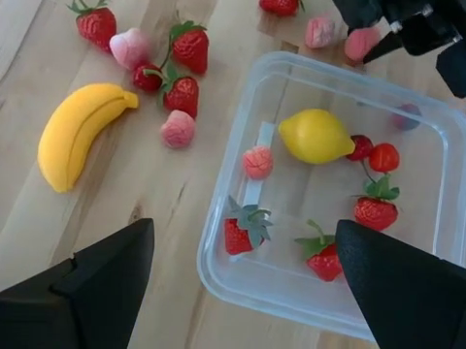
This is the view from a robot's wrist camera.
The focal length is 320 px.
Operator: If a scanner swept across the photo starting from its left edge, which would it reach first, the lemon or the banana?
Robot: the banana
Operator: Which way, rightward or leftward in the camera's view, must the banana be slid to knock into the lemon?
Robot: rightward
